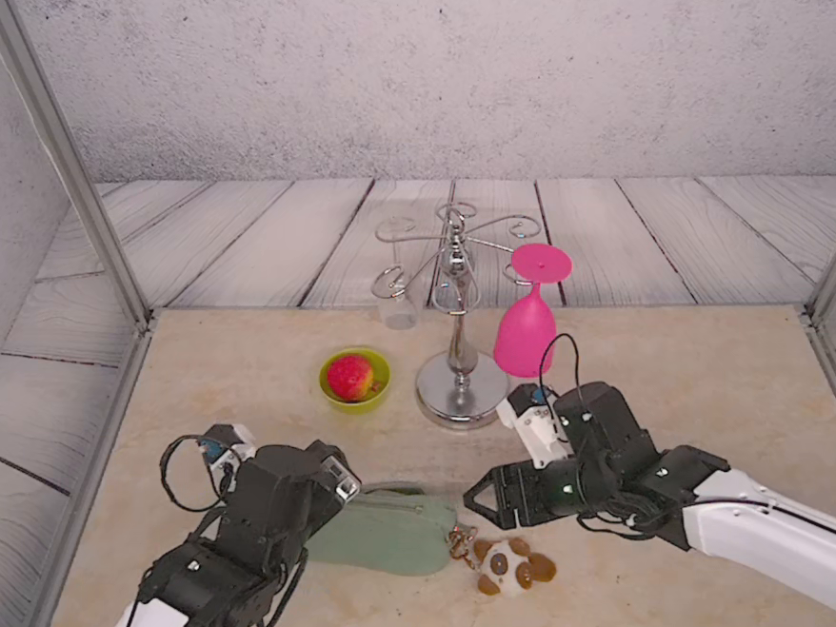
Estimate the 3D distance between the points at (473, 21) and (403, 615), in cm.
75.1
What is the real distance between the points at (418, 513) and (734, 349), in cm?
64.1
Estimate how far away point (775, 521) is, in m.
0.540
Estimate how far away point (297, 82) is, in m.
0.969
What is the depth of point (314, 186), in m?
1.088
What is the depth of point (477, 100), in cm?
98.8
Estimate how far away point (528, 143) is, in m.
1.034
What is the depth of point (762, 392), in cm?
113.0
